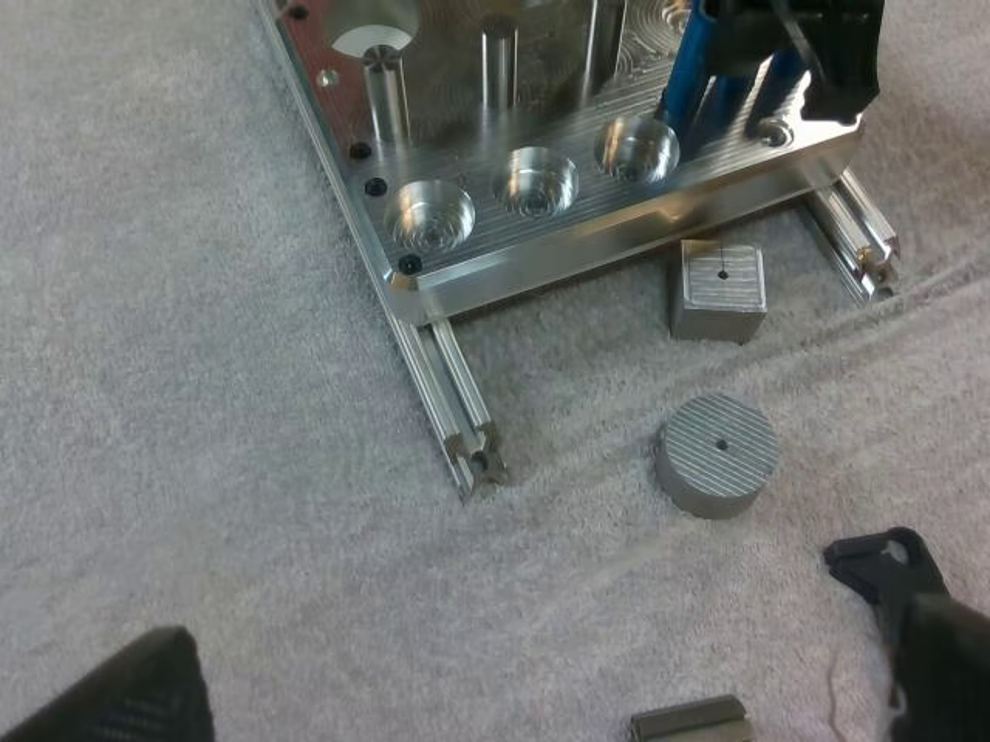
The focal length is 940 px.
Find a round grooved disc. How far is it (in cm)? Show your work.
Pixel: (720, 449)
Edge pixels: (690, 511), (741, 403)
Size in the image = √((741 − 690)² + (511 − 403)²) = 119 px
Real size ≈ 5.3 cm
Distance from the camera = focal length × real size / size in the image = 940 × 5.3 / 119 = 41.9 cm
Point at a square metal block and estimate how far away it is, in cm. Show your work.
Pixel: (720, 292)
Edge pixels: (716, 339), (722, 247)
Size in the image = √((722 − 716)² + (339 − 247)²) = 92 px
Real size ≈ 4.4 cm
Distance from the camera = focal length × real size / size in the image = 940 × 4.4 / 92 = 45.0 cm
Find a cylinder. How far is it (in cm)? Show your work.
Pixel: (382, 62)
Edge pixels: (379, 45), (391, 142)
Size in the image = √((391 − 379)² + (142 − 45)²) = 98 px
Real size ≈ 4.5 cm
Distance from the camera = focal length × real size / size in the image = 940 × 4.5 / 98 = 43.2 cm
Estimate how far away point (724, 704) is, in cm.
36.3
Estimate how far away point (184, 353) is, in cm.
45.4
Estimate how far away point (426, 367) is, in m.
0.43
